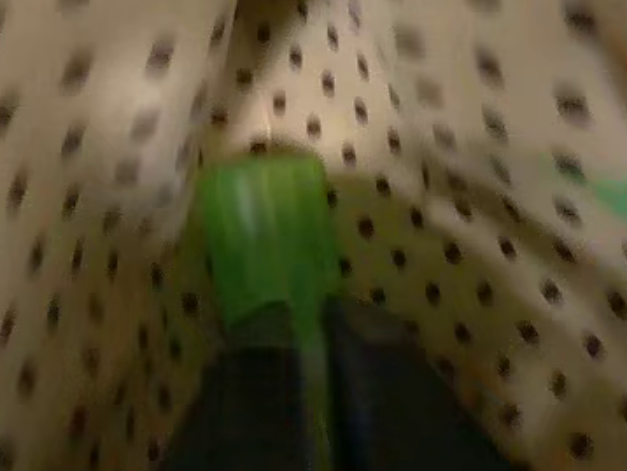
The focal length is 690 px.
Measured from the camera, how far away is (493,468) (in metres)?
0.066

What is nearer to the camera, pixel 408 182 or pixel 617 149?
pixel 617 149

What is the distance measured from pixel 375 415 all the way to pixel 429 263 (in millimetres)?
44

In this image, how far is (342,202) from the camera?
0.379ft

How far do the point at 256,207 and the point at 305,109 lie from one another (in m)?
0.023

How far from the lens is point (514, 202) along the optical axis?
9.5 centimetres

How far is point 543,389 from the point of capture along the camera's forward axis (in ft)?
0.302

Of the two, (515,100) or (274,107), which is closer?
(515,100)

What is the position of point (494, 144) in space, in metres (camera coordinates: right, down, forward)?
(0.023, -0.012, 0.091)

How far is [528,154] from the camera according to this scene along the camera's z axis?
0.087m

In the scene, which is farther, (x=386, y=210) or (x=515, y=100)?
(x=386, y=210)

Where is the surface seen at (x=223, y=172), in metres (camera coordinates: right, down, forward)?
(-0.013, -0.009, 0.101)

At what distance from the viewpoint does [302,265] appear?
0.340ft

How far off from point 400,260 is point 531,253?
24mm

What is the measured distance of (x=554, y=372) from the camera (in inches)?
3.61

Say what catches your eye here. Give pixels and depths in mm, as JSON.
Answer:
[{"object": "bright green marker", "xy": [270, 235], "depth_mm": 103}]

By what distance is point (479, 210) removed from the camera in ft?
0.335

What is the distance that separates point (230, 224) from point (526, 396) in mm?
47
